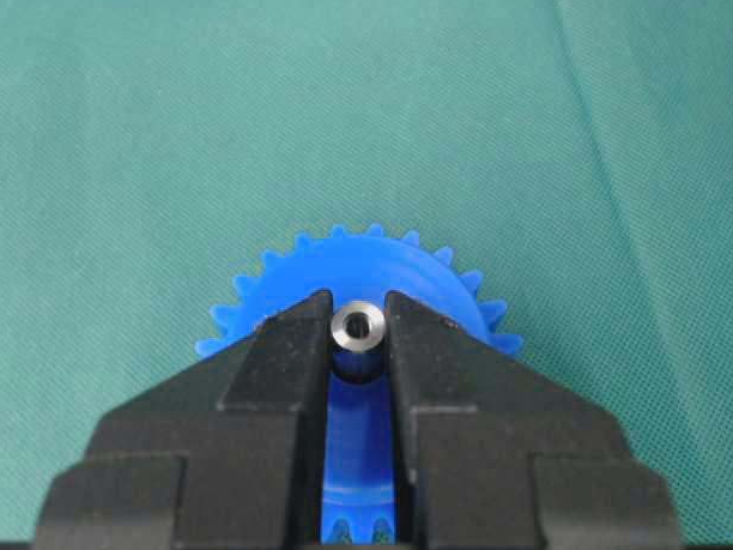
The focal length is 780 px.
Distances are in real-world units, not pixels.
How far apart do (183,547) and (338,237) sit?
11.1 cm

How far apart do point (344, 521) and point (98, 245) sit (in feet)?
0.365

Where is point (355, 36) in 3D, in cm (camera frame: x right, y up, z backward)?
(-0.4, 7.9, -25.8)

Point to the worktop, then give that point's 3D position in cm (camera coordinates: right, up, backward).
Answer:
(159, 133), at (-6.4, 4.4, -24.3)

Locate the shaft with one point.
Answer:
(359, 326)

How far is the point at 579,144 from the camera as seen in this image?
9.49 inches

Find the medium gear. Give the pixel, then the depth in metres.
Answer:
(374, 271), 0.175 metres

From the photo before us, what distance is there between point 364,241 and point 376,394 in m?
0.035

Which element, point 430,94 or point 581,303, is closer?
point 581,303

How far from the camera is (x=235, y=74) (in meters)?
0.252

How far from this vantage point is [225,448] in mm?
86

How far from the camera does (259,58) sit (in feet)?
0.835

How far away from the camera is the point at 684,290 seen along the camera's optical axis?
0.222 metres

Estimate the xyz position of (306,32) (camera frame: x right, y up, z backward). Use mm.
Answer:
(-20, 80, -258)

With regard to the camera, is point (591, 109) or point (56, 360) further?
point (591, 109)

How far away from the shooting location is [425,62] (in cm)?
25.4

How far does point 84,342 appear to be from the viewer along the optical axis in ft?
0.707

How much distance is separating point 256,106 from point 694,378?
0.152m

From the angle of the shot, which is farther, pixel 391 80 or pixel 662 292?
pixel 391 80

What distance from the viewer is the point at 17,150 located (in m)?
0.240
